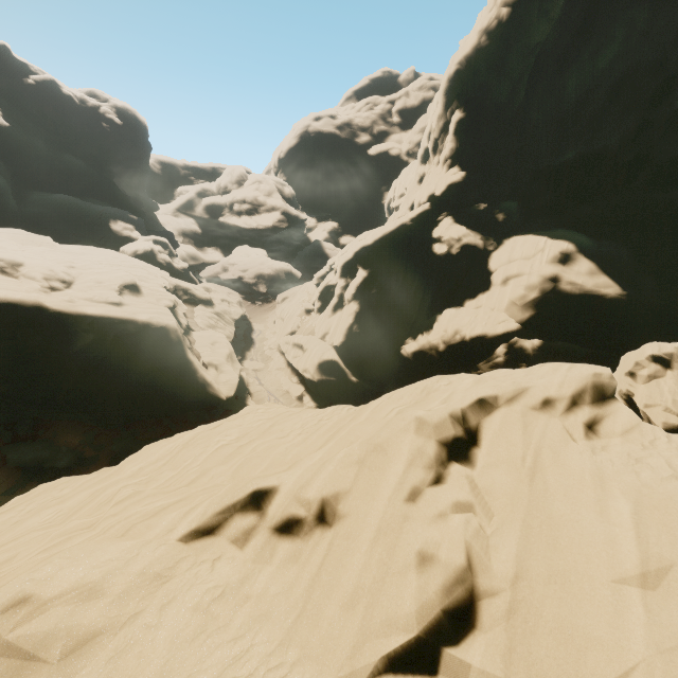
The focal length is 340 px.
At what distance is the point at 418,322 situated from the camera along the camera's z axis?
32.2 m

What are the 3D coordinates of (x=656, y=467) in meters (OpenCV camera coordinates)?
(6.23, 2.53, 6.66)

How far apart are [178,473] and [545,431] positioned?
1155cm

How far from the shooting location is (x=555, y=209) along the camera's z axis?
33906 millimetres

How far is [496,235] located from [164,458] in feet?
107

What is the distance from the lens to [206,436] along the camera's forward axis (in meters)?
14.1

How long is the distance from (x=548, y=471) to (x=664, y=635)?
110 inches

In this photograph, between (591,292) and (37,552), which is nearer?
(37,552)

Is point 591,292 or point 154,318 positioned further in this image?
point 154,318

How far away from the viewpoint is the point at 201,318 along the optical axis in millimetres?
42312

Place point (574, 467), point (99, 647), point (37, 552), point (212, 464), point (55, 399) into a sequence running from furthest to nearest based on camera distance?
point (55, 399) → point (212, 464) → point (37, 552) → point (574, 467) → point (99, 647)

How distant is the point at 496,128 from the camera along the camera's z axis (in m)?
33.7

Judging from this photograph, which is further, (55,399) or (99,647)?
(55,399)

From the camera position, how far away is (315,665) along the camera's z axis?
5441 millimetres

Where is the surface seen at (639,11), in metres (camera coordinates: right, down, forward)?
(23.84, -26.02, 26.91)

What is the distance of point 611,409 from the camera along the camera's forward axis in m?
8.48

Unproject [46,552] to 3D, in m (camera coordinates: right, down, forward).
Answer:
(-6.58, 4.80, 7.62)

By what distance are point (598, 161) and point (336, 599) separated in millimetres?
43416

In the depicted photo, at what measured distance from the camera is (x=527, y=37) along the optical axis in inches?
1220

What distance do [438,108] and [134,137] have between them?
199 feet

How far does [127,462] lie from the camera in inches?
543

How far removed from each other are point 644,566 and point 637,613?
28.3 inches

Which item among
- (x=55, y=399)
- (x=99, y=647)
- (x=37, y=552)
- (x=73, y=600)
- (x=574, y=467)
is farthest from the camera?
(x=55, y=399)
